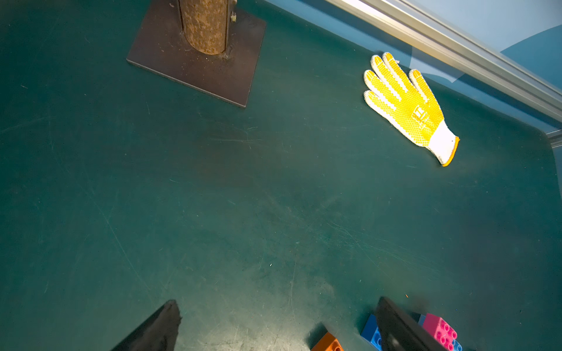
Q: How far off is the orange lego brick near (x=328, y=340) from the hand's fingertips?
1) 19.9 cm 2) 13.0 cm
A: 1
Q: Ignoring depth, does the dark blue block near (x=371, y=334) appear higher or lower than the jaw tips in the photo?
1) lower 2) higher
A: 1
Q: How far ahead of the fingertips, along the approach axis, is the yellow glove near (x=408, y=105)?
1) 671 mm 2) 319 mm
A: 2
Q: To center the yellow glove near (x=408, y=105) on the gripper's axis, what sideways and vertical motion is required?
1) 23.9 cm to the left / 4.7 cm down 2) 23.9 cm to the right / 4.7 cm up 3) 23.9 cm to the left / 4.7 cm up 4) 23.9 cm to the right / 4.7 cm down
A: 2
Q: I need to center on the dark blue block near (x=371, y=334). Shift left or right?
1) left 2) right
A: 2
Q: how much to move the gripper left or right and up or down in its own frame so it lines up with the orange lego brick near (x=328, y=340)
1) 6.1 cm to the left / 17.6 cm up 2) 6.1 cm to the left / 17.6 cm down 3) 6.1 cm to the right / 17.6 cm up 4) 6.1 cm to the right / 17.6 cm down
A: 4
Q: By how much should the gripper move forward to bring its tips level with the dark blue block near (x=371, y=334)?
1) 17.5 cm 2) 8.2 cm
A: 2
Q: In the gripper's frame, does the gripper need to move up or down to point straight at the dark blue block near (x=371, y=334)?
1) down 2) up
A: 1
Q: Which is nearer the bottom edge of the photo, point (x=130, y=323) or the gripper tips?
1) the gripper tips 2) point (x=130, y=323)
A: 2
